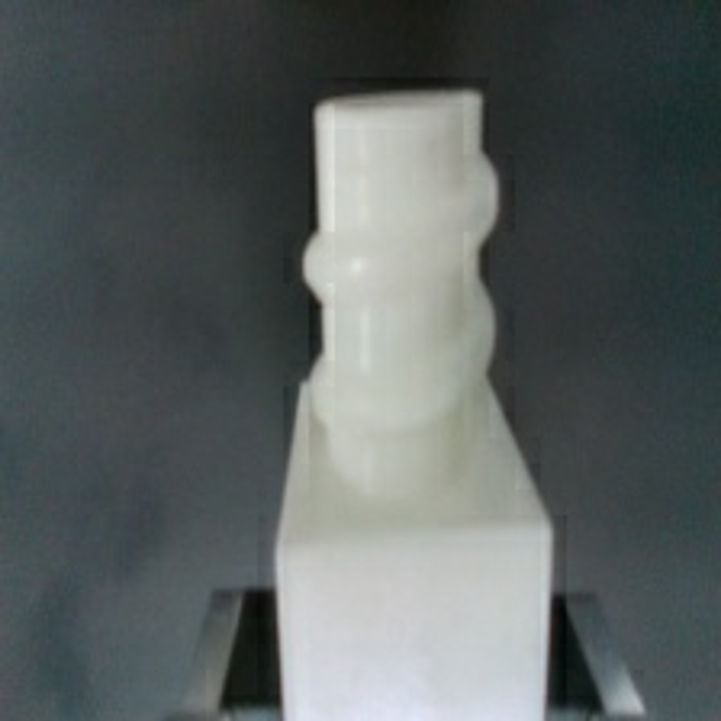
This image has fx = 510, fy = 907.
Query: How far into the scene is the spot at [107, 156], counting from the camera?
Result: About 11.7 cm from the camera.
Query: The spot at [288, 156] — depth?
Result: I'd estimate 12.0 cm.
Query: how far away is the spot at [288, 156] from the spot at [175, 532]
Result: About 6.3 cm.
